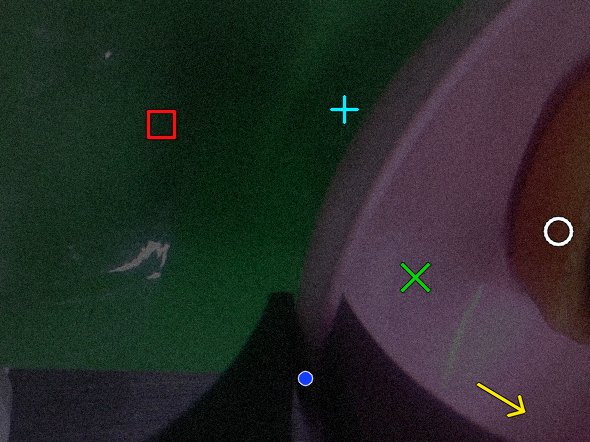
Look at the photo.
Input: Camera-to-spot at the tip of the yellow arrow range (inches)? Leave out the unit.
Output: 6.5
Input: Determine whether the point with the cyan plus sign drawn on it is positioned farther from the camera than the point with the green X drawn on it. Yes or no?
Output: yes
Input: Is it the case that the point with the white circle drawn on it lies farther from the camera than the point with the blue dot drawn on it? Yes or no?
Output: yes
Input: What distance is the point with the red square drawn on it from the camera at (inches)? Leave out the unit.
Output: 6.3
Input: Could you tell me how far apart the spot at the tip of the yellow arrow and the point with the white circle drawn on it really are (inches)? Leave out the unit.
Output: 2.8
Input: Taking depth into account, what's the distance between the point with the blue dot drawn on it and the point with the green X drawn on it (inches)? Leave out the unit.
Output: 2.0
